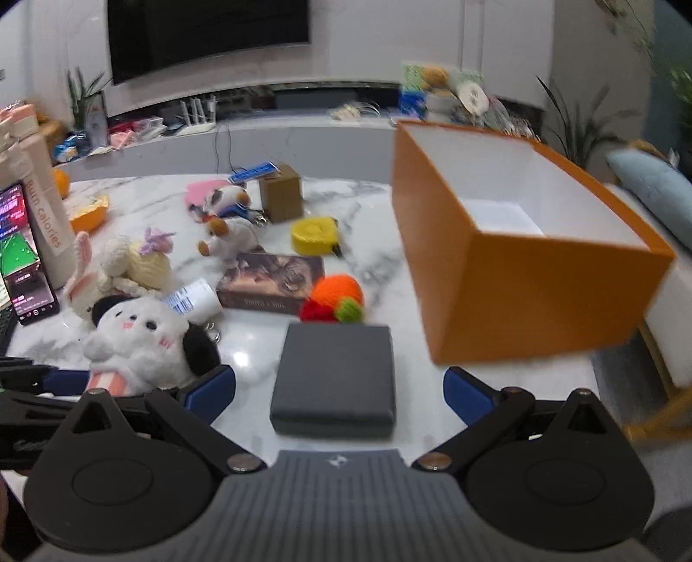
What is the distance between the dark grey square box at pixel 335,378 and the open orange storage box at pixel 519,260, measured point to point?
about 12.2cm
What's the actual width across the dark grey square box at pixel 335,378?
about 6.7cm
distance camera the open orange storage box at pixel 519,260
about 16.0cm
